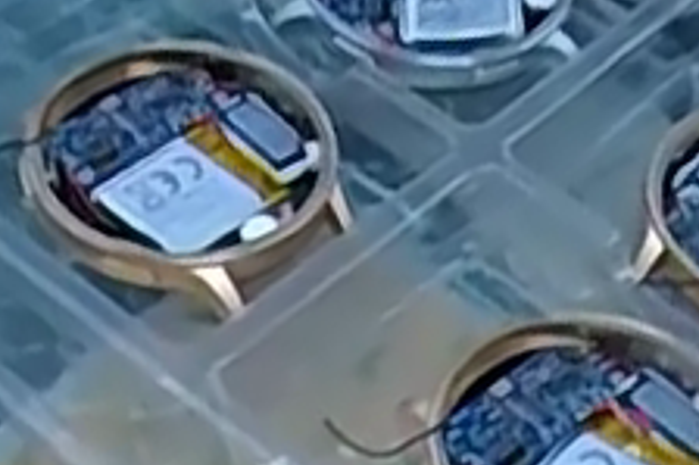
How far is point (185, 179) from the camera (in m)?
0.252
